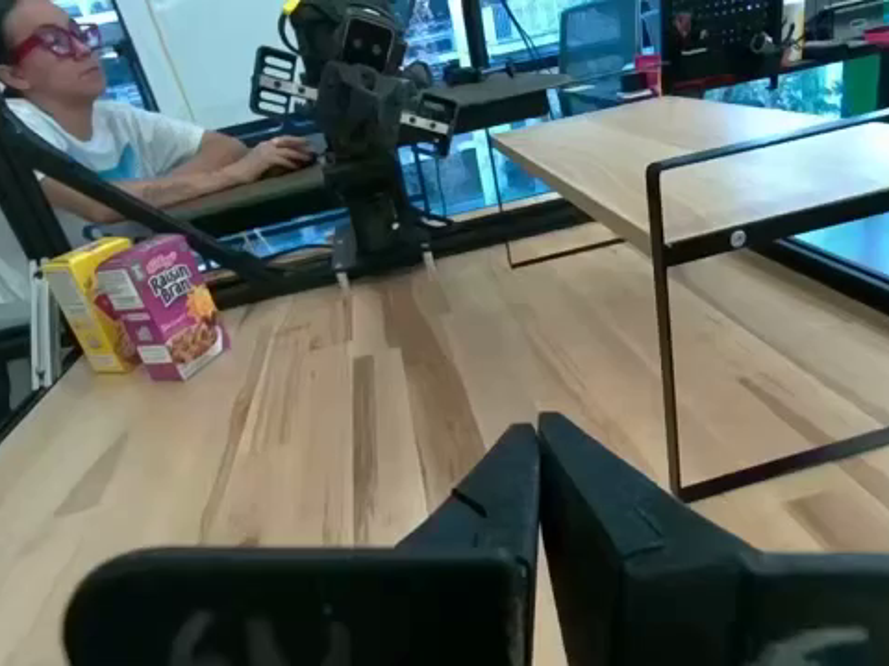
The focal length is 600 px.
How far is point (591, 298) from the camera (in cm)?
57.5
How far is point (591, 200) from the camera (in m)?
0.345
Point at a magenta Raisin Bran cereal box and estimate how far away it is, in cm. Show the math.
Position in the image: (149, 278)
Edge pixels: (134, 247), (201, 367)
Span in pixels = √((201 - 134)² + (367 - 247)²) = 137 px
Real span ≈ 12.8 cm
Distance = focal length · real span / span in pixels = 600 · 12.8 / 137 = 56.1 cm
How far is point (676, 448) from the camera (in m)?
0.308
